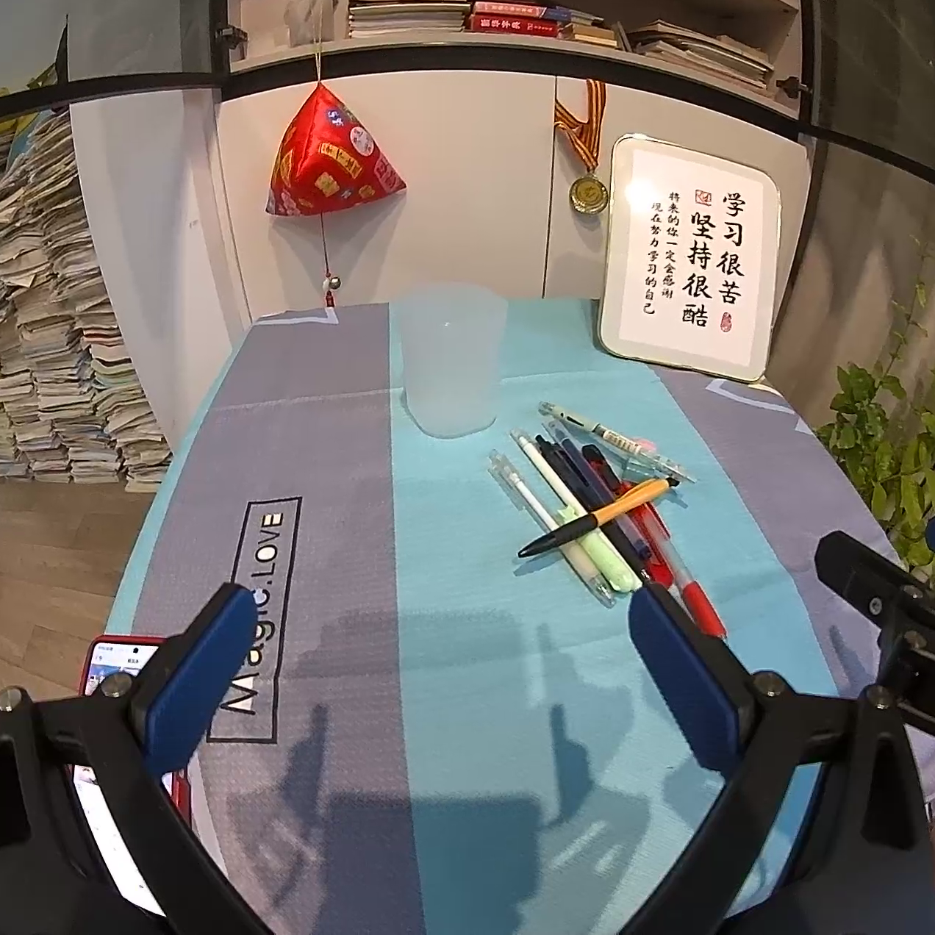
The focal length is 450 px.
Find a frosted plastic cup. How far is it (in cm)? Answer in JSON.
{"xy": [448, 326], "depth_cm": 27.2}
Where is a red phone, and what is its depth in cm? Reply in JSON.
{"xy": [109, 654], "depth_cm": 18.4}
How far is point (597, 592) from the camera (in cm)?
23.5
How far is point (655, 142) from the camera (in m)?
0.34
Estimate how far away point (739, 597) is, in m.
0.22
